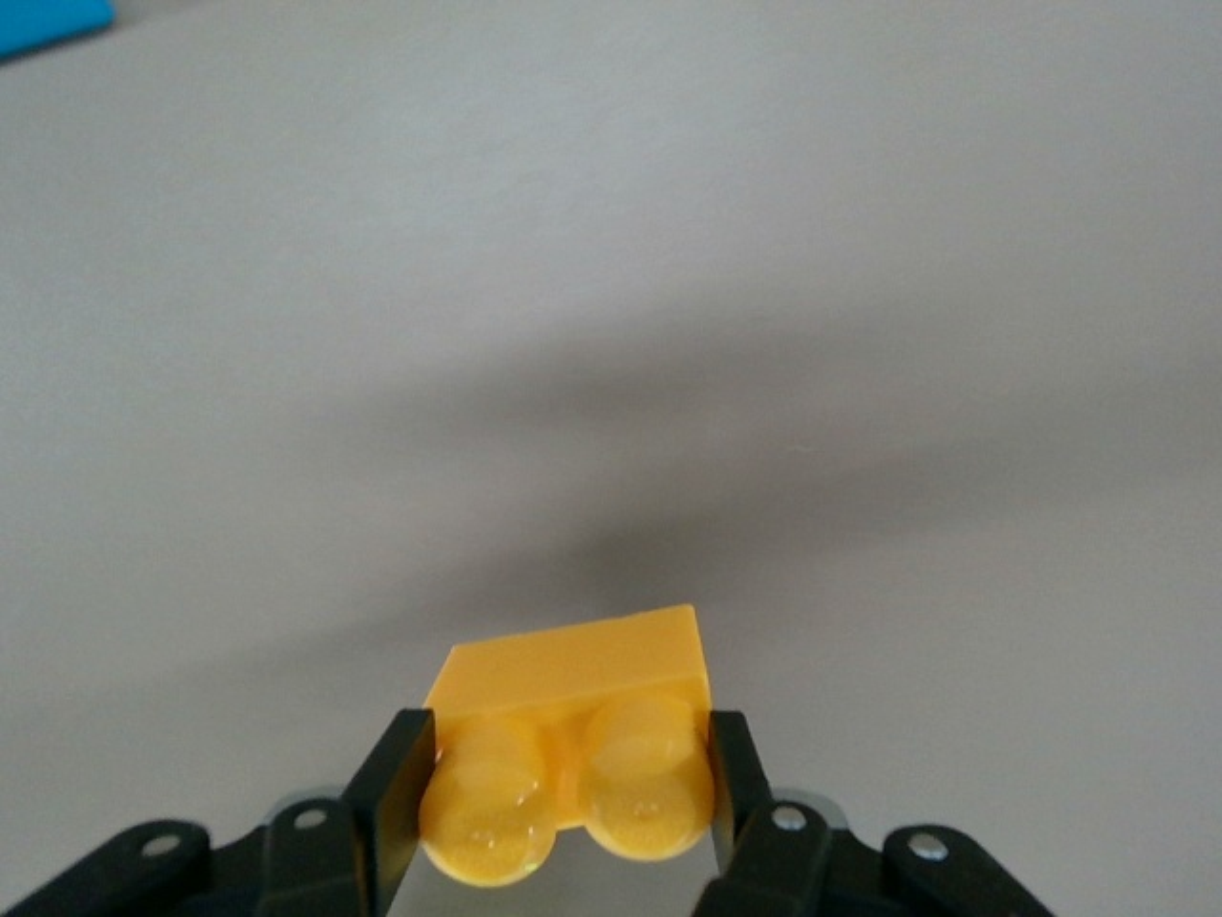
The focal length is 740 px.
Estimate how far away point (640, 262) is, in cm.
26.7
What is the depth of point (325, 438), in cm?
28.0
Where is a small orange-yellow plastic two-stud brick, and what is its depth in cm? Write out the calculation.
Position in the image: (569, 726)
Edges: (435, 770), (705, 726)
Apparent span = √((705 - 435)² + (770 - 726)²) = 274 px
Real span ≈ 5.5 cm
Distance = focal length · real span / apparent span = 740 · 5.5 / 274 = 14.9 cm
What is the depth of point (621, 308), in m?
0.271
